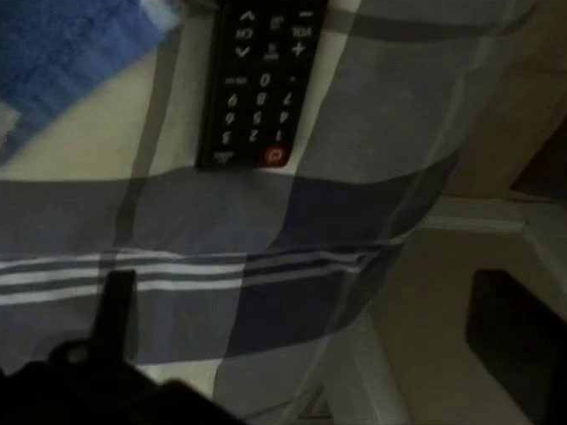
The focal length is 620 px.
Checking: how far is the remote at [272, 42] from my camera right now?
23.6 cm
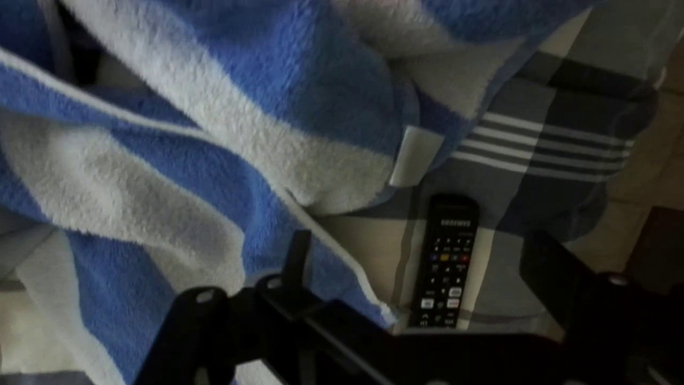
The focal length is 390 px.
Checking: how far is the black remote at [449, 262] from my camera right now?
31.3 cm
